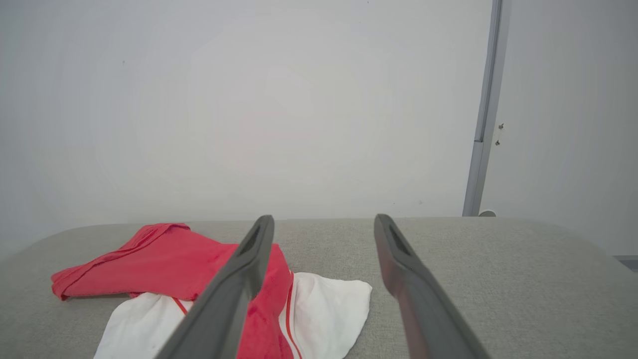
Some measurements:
Question: Verify: pixel (85, 211) has smaller depth from the camera than pixel (143, 235). True or false?
Answer: false

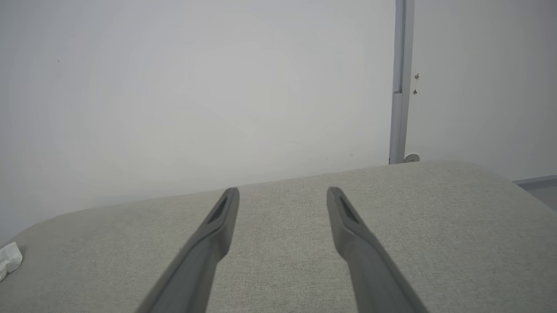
Question: Verify: pixel (237, 131) has smaller depth from the camera than pixel (250, 54). True or false?
Answer: false

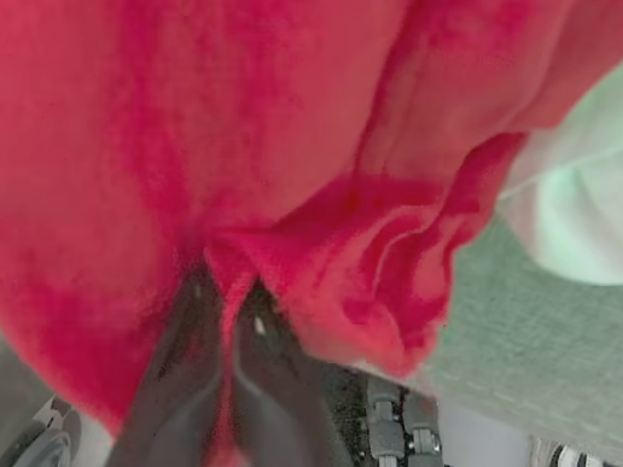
Question: Verify: pixel (374, 63) has smaller depth from the camera than pixel (481, 361). True or false?
Answer: true

